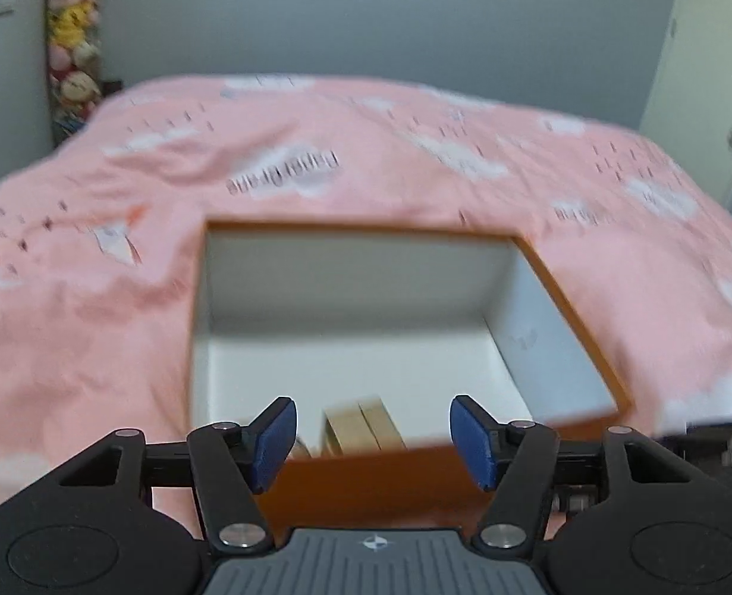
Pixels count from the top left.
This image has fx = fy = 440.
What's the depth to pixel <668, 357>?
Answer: 323 mm
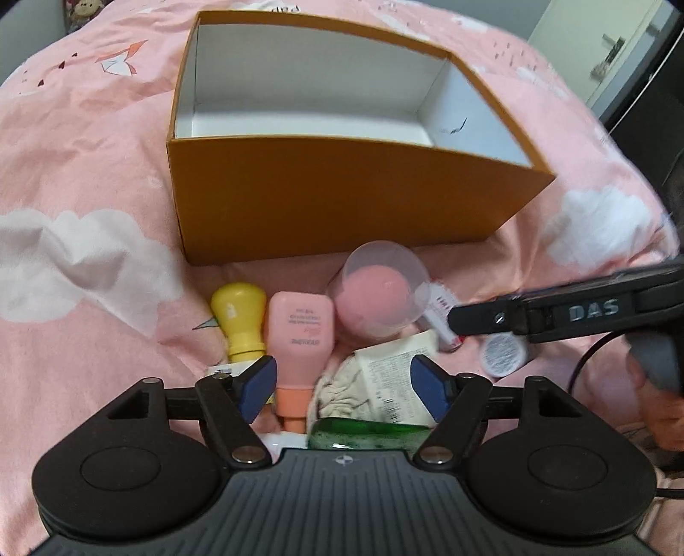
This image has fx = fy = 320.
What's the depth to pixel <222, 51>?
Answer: 240 mm
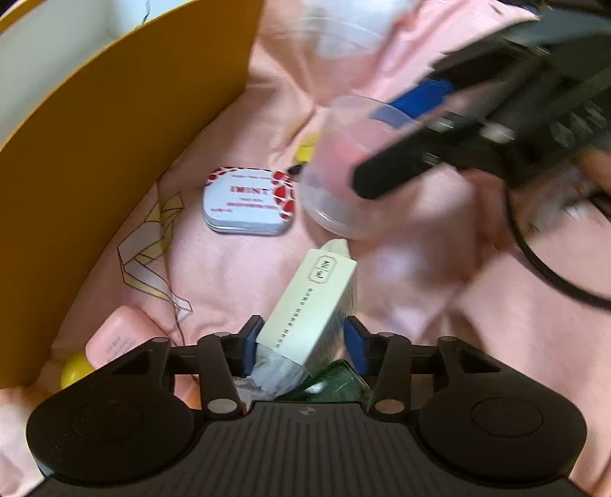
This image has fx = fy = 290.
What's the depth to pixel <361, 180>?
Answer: 122 mm
